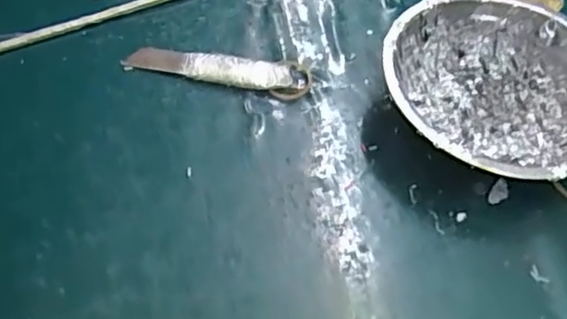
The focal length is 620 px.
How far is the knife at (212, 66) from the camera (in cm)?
38.9
